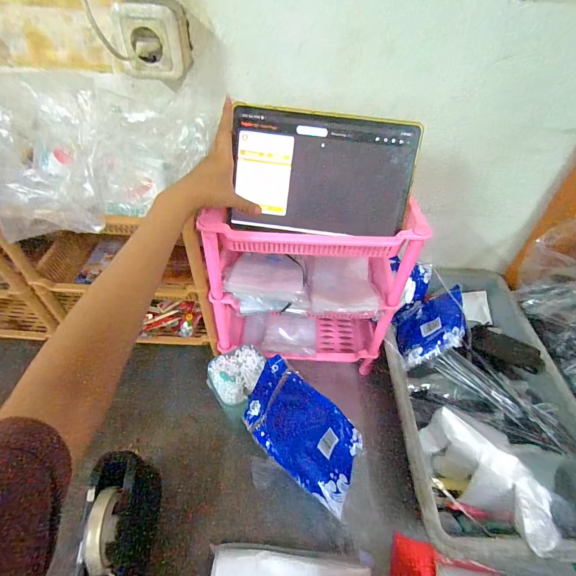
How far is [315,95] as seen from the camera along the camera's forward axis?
1.705 ft

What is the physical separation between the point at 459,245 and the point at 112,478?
0.77 m

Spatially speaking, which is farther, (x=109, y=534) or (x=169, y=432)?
(x=169, y=432)

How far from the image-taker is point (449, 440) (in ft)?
1.63

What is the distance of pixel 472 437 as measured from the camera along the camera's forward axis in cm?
47.3

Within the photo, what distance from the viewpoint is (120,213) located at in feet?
1.51

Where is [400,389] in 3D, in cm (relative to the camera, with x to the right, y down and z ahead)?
(18.0, 16.3, 53.9)

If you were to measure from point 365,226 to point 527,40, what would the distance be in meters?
0.34

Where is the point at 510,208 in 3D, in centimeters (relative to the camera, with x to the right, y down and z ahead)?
(43.7, -15.5, 66.1)

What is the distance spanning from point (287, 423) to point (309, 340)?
0.20 m

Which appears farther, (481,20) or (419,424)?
(419,424)

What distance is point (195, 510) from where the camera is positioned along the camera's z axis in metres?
0.52

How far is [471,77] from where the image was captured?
20.21 inches

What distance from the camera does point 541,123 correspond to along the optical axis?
1.814ft

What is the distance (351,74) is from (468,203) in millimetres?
359

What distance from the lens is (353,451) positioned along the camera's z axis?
21.68 inches

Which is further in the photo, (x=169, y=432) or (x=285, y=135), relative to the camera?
(x=169, y=432)

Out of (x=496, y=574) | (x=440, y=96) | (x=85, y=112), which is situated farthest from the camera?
(x=440, y=96)

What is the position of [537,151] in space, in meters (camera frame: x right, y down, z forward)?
(0.430, -0.234, 0.581)

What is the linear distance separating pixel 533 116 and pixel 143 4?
59.5 centimetres

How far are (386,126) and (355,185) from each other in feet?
0.28

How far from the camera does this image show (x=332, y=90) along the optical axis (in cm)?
51.9

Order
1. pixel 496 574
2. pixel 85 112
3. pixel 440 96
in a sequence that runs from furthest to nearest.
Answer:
pixel 440 96
pixel 496 574
pixel 85 112
